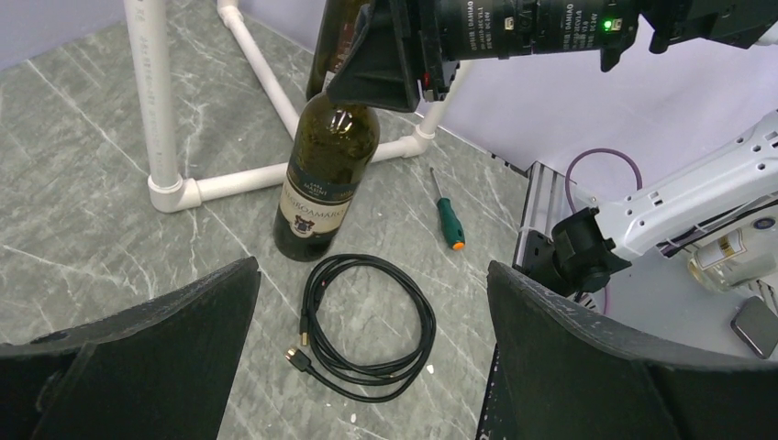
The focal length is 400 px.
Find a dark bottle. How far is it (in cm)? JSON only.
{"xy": [338, 130], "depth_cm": 33.3}
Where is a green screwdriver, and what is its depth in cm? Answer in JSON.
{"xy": [450, 222], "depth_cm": 57.2}
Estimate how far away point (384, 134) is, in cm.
66.4
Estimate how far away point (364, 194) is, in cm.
57.2
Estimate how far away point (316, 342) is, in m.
0.420
